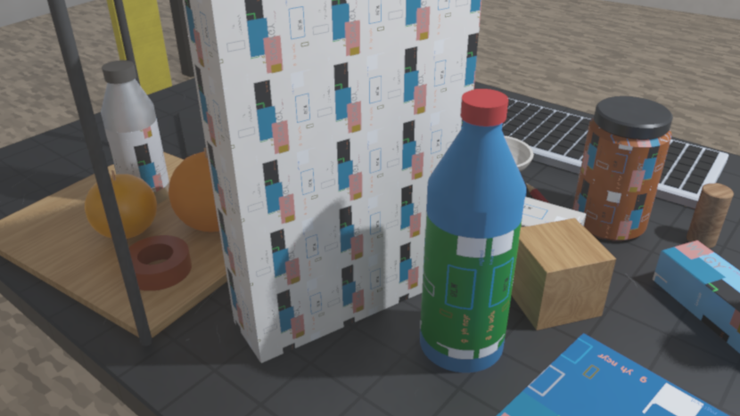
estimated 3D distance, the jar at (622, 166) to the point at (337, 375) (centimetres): 32.6
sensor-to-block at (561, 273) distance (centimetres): 52.0
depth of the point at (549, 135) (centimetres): 81.4
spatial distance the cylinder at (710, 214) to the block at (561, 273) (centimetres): 20.8
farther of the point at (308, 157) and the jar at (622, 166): jar at (622, 166)
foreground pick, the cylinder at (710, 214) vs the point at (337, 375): point at (337, 375)
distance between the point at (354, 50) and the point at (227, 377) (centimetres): 26.9
